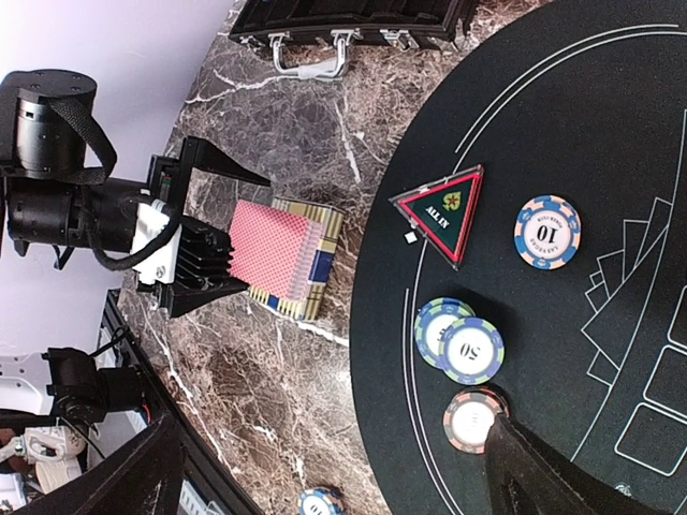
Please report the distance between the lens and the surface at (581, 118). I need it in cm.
Approximately 18.5 cm.
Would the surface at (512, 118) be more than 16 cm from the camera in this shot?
Yes.
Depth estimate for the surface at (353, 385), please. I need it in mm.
Somewhere near 261 mm.
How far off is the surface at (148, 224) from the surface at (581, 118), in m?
Roughly 0.285 m in a straight line.
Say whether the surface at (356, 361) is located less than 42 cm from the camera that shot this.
Yes.
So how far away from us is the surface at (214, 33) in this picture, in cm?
Somewhere near 50.3 cm.
